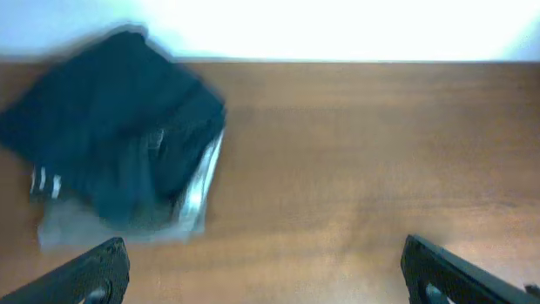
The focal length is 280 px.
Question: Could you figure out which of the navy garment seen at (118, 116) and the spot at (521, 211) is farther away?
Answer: The spot at (521, 211).

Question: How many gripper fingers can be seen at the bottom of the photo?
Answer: Two gripper fingers can be seen.

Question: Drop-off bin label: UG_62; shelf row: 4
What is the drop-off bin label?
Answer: The drop-off bin label is UG_62.

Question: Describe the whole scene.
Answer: A blurry view shows a brown wooden surface with a crumpled heap of fabric on the left, dark on top with something pale grey beneath it. Two black gripper fingers reach in from the bottom corners. The area beyond the far edge of the wood is very bright, and most of the surface is bare.

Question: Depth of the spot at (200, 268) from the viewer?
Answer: 46.6 cm.

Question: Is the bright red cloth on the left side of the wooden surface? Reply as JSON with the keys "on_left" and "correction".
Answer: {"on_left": true, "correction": "The cloth is dark navy or black, not bright red."}

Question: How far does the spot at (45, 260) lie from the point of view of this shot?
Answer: 43.5 cm.

